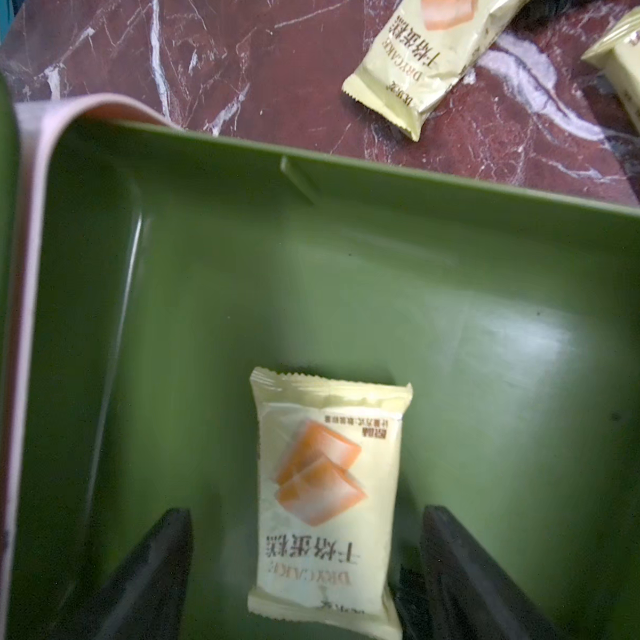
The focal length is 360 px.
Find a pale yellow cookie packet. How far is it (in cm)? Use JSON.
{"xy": [328, 423], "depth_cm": 11.2}
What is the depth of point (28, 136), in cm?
7.4
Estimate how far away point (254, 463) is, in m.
0.140
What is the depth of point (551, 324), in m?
0.109
